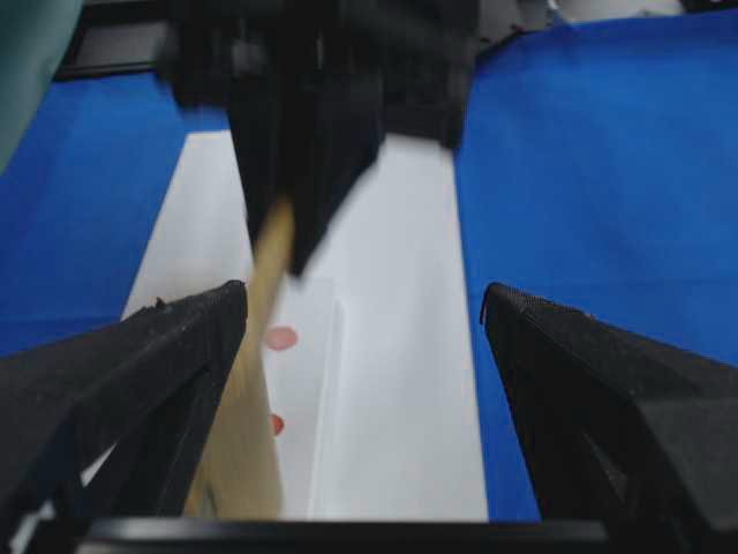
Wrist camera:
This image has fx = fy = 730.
**Question:** Checking: how far is pixel (x=527, y=444) from my camera right now? Tell me briefly.
**Answer:** Maybe 136 mm.

**Question:** Is it the case that pixel (x=191, y=428) lies farther from the camera than pixel (x=580, y=362)?
**Answer:** yes

**Question:** Pick the nearer of pixel (x=472, y=366) and pixel (x=119, y=504). Tell me briefly.
**Answer:** Pixel (x=119, y=504), it seems.

**Question:** Given 1000 mm, is pixel (x=642, y=306) nearer the camera than that?
**Answer:** yes

**Question:** So how far away from us is pixel (x=398, y=376) in this picture? Tell me briefly.
**Answer:** About 408 mm from the camera.

**Question:** How far are pixel (x=119, y=504) and pixel (x=580, y=362) from each other? Answer in a sentence.
**Answer:** I'd say 79 mm.

**Question:** Measure how far pixel (x=398, y=376) and pixel (x=472, y=366) are from each other. Tell me briefly.
**Answer:** About 41 mm, straight-line.

